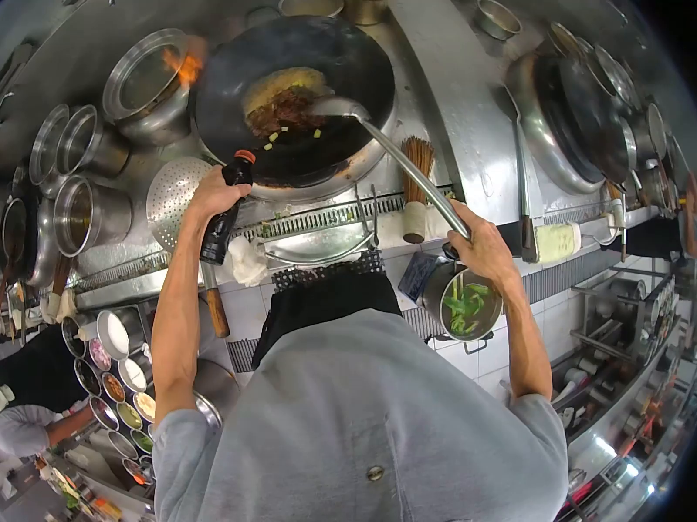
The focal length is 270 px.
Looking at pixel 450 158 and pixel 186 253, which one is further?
pixel 450 158

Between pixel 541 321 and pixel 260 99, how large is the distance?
1.869m

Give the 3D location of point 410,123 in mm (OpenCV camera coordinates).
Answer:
(183, -385, 667)

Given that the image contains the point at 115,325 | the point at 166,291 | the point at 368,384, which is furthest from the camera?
the point at 115,325

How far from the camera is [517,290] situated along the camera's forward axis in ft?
1.027

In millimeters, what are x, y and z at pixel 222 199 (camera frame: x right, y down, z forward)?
(-187, -95, 363)

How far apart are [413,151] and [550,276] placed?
1536mm

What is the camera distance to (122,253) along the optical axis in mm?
641

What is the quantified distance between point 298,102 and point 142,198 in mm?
562

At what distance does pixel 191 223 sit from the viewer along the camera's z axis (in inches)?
12.80

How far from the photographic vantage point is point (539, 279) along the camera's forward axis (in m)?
1.435

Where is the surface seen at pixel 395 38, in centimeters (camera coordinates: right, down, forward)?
(17.5, -69.4, 61.1)

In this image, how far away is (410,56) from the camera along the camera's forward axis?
0.608 m

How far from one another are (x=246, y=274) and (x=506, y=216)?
26.59 inches

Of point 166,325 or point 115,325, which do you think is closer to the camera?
point 166,325

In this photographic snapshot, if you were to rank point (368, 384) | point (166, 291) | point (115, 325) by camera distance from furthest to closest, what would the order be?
1. point (115, 325)
2. point (166, 291)
3. point (368, 384)

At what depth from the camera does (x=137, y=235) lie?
0.647m

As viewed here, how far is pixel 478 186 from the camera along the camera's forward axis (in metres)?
0.623

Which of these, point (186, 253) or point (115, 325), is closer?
point (186, 253)

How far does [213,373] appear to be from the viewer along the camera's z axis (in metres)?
1.249

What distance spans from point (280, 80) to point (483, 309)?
0.982 m

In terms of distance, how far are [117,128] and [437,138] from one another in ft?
3.110

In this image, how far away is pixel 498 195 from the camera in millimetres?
624
